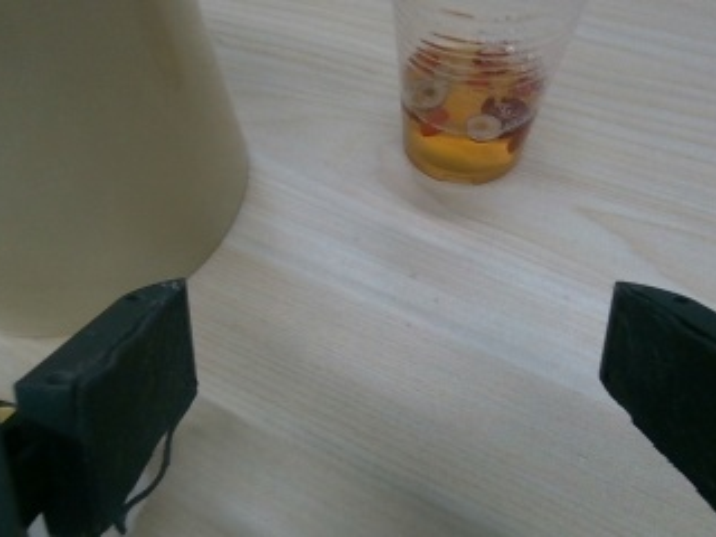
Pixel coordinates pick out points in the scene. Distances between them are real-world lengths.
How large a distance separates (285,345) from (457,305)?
0.060 metres

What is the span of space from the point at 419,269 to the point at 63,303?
0.118 metres

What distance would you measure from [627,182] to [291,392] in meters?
0.150

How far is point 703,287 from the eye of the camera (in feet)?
0.544

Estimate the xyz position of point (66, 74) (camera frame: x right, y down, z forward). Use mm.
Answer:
(-63, -42, 103)

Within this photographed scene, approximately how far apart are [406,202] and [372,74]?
0.252 ft

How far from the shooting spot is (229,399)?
0.156 meters

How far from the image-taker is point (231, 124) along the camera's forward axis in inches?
6.99

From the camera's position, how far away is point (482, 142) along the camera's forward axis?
173 millimetres

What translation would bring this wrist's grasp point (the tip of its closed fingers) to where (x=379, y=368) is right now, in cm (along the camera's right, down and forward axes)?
(-0.1, 2.6, 4.6)

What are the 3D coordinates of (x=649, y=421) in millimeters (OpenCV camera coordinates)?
(49, 26, 82)

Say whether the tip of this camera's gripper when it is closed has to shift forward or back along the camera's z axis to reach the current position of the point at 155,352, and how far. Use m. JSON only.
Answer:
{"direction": "back", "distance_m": 0.035}

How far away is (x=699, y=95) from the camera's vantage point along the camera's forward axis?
0.211 metres

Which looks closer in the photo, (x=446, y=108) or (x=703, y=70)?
(x=446, y=108)

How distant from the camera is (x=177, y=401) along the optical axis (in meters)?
0.085

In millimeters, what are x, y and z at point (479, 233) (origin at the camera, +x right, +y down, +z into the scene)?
(45, -13, 182)

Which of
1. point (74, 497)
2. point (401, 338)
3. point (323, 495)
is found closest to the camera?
point (74, 497)

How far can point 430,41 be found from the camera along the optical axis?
149mm

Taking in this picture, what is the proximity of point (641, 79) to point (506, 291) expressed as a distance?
12.9 centimetres

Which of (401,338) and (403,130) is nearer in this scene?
(401,338)

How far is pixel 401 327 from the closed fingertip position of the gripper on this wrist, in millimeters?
54

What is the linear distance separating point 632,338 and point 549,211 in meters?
0.107

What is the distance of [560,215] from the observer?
18.3 cm

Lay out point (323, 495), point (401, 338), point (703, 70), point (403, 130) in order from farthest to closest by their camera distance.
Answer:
point (703, 70), point (403, 130), point (401, 338), point (323, 495)

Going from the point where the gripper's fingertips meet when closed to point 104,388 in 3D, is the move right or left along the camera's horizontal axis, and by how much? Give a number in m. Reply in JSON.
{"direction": "left", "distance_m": 0.041}

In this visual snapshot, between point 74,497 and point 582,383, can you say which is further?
point 582,383

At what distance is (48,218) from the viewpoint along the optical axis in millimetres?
122
